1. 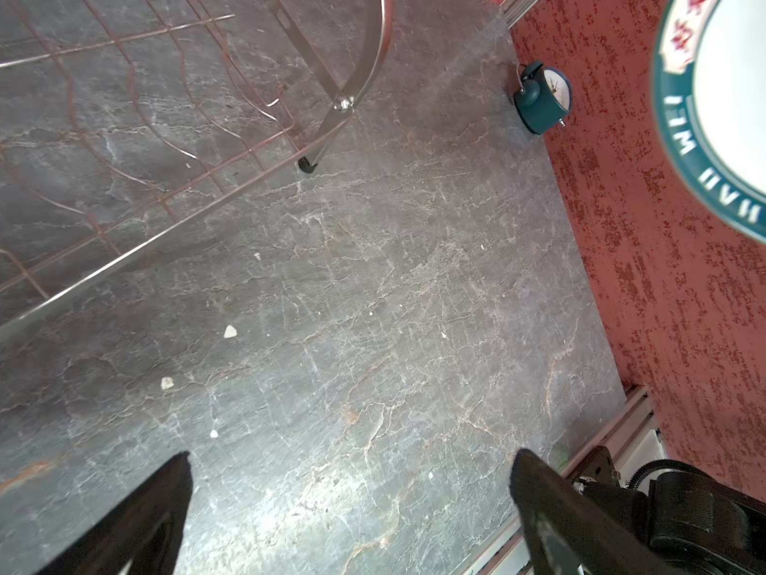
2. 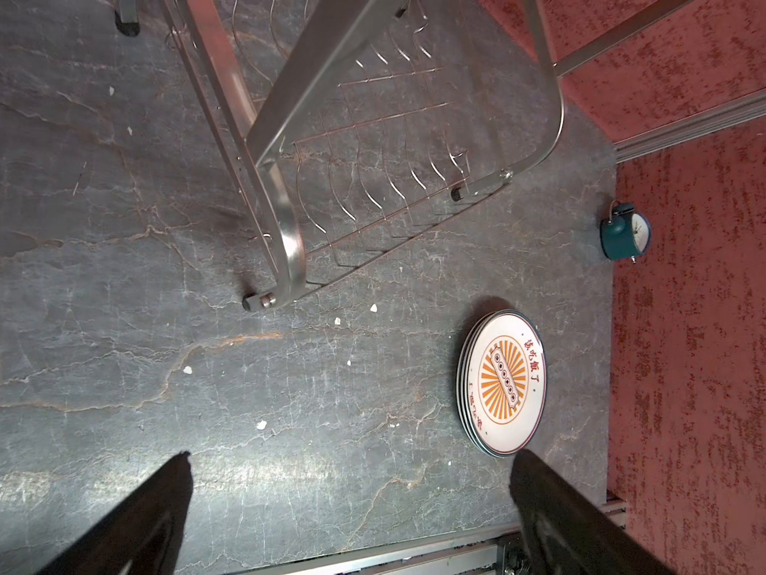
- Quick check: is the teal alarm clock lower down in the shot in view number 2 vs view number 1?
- yes
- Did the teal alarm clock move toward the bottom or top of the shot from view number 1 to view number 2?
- bottom
